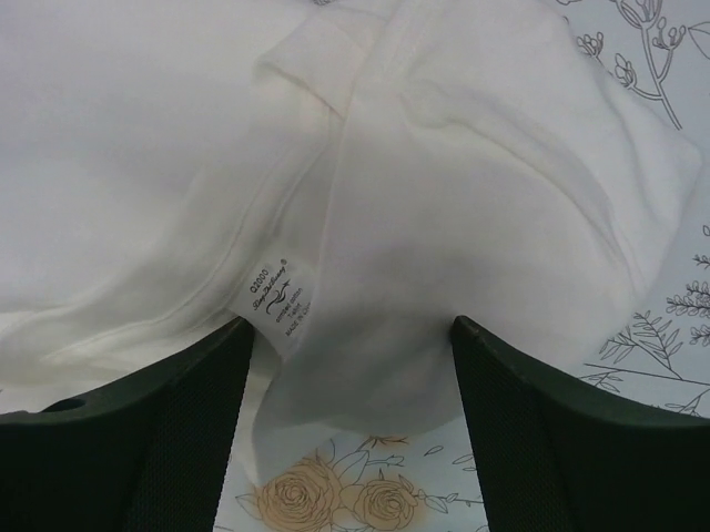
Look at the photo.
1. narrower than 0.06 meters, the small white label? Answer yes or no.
yes
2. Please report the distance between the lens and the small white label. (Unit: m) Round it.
0.15 meters
